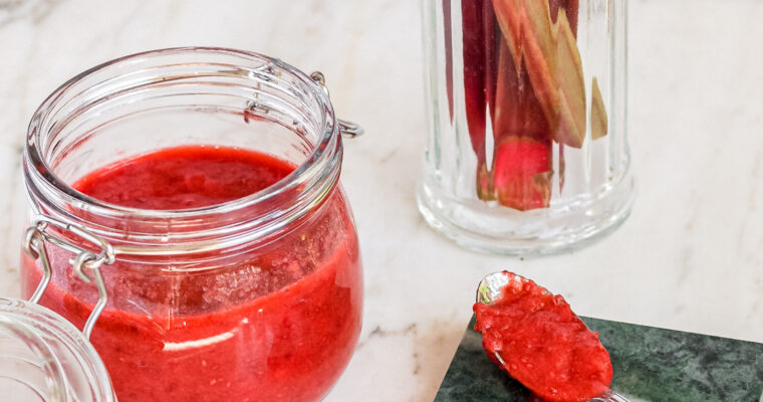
the glass base at (526,223) z distance from camera: 61.2 centimeters.
closer to camera (the jar rim at (295,180) vs the jar neck at (187,103)): The jar rim.
range to the point at (185,290): 49.3 centimeters.
3D dist the jar rim at (295,180) to the jar neck at (187,103): 8.8 centimeters.
